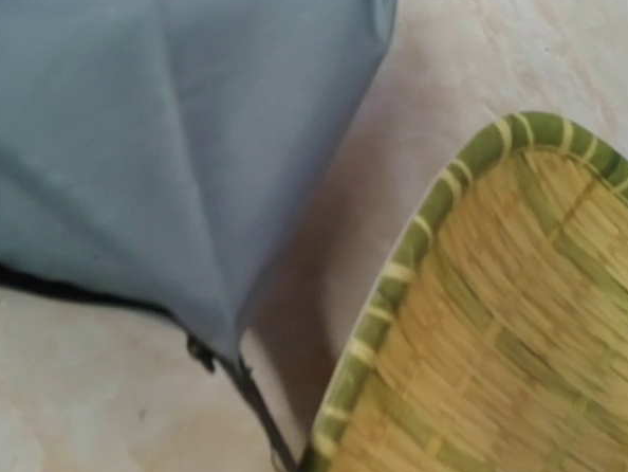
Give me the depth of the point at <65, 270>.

15.3 cm

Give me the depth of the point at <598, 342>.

19.9 cm

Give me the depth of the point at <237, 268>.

10.7 cm

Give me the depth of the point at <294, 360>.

17.1 cm

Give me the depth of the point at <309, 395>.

17.0 cm

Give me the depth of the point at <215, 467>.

15.8 cm

